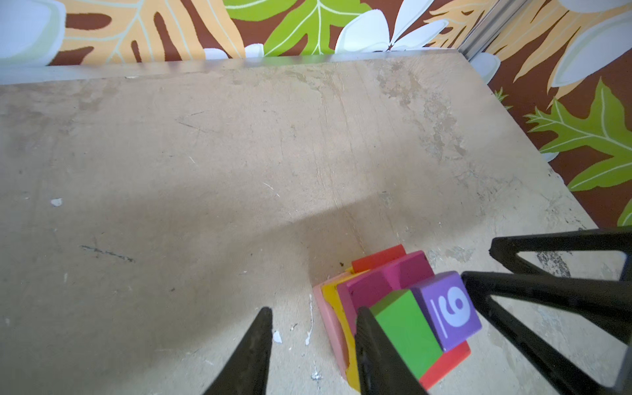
### The surface at (251, 105) to the surface at (455, 277), how far, in cm? Reply in plain English.
Around 21.3 cm.

### From the viewpoint of this shot, is the surface at (251, 105) under 16 cm away? (Y/N)
N

### Tell me if the surface at (169, 251) is nearer to the camera than 30 cm. (Y/N)
Y

### For this image, determine the depth of the surface at (315, 382). In cm, please. Reply in plain English.
About 14.8 cm from the camera.

### The surface at (368, 280) is how far from the camera, in cm? Reply in plain English.
It's about 12.4 cm away.

### Under 30 cm from the camera, the surface at (194, 214)? (Y/N)
Y

### How much more depth does the surface at (225, 191) have than the surface at (455, 277), in cm? Reply in plain English.
That's about 5.6 cm.

### How much is the distance from the surface at (225, 191) to the surface at (169, 251), in cm? Reply in plain English.
The distance is about 5.5 cm.

